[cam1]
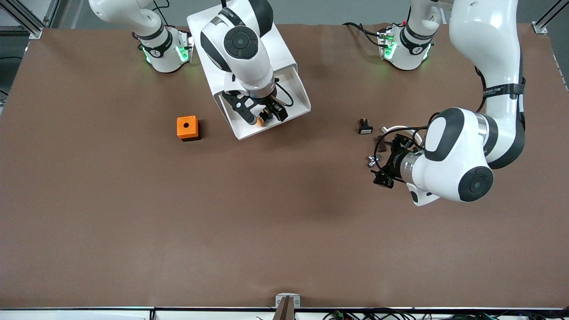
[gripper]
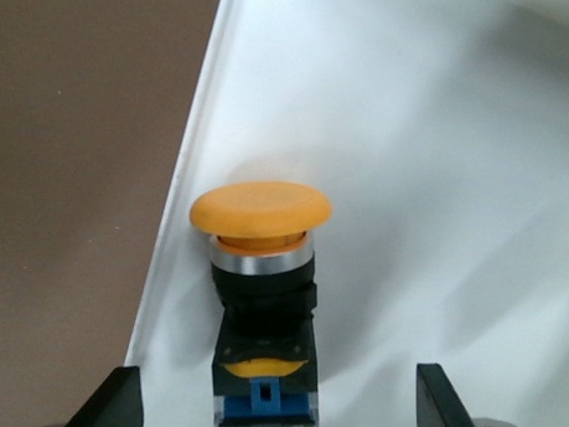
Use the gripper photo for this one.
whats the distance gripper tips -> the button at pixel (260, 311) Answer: 2 in
